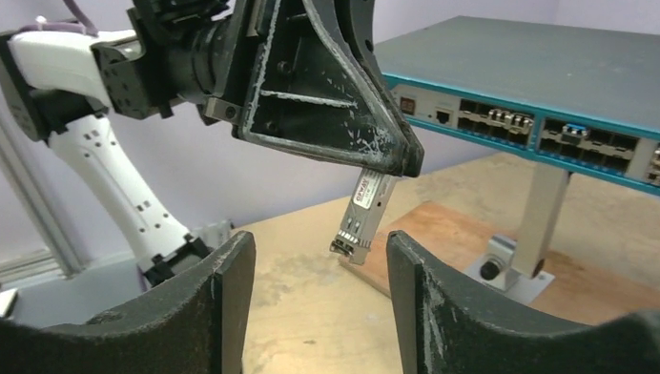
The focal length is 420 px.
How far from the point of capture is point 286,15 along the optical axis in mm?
201

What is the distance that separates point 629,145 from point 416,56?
211mm

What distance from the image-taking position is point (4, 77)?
0.439m

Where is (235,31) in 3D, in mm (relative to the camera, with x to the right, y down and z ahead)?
(-47, -77, 206)

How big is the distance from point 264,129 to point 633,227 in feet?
2.167

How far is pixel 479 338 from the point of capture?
6.7cm

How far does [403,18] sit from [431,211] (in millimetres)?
353

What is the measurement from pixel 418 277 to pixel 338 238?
7.4 centimetres

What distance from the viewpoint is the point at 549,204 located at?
1.469 ft

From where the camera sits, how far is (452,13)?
2.555ft

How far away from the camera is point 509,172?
83.4 cm

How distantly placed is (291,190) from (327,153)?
675 millimetres

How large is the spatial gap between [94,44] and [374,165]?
0.277 m

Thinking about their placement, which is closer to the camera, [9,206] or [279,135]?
[279,135]

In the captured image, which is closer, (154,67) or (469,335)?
(469,335)

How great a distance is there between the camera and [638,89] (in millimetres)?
316

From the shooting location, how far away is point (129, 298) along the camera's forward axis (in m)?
0.680

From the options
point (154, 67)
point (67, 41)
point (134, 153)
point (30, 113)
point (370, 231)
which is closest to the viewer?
point (370, 231)

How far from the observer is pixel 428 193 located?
818mm

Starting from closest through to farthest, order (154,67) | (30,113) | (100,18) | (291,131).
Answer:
1. (291,131)
2. (154,67)
3. (30,113)
4. (100,18)

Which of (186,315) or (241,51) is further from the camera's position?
(241,51)

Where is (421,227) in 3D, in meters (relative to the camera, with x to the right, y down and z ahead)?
(0.155, 0.069, 0.706)

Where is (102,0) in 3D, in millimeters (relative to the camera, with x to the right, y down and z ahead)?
(-339, -277, 612)
